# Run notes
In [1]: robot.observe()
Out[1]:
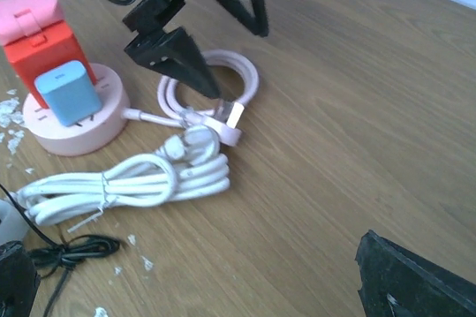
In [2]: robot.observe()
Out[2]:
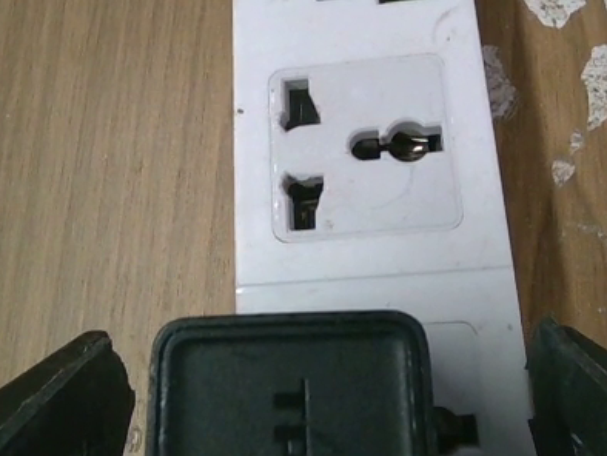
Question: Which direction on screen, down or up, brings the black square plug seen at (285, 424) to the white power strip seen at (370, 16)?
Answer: up

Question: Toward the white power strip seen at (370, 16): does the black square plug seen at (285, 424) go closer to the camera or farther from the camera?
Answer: farther

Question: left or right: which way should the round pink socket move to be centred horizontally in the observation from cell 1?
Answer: right

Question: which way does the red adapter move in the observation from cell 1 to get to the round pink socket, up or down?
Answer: down

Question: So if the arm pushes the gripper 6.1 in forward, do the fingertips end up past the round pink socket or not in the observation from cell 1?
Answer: no

